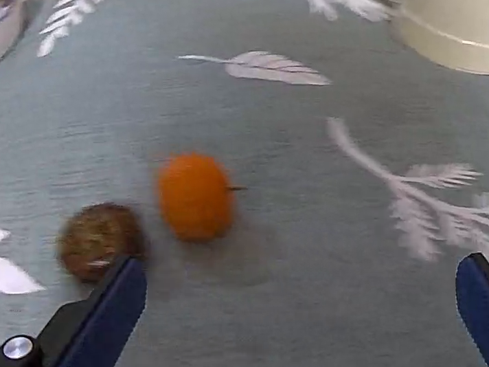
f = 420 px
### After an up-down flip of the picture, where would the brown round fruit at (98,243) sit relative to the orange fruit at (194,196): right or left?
Left.

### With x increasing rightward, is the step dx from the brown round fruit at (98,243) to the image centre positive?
Yes.

